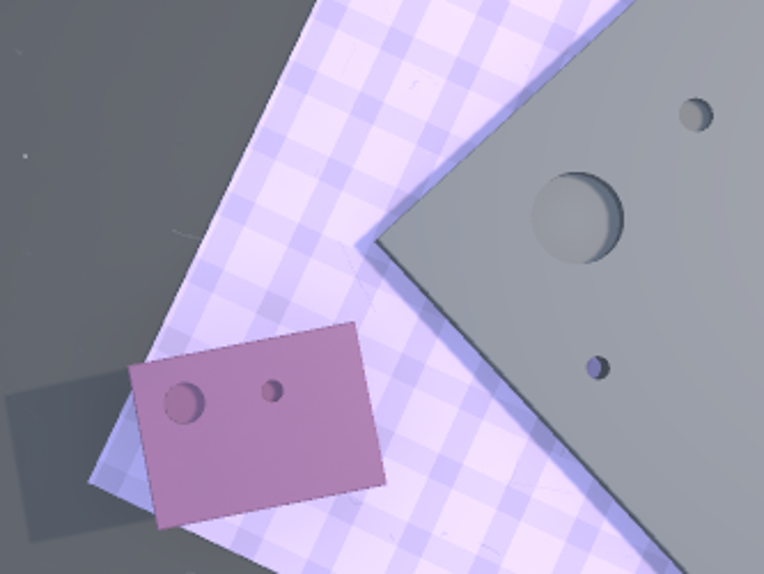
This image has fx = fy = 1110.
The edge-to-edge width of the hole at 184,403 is 0.5 in.
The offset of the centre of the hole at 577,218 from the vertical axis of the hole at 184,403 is 5.5 in.
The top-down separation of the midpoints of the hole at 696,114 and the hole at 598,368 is 3.6 in.
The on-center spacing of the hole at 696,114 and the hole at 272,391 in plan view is 6.7 in.
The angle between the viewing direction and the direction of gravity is 6°.
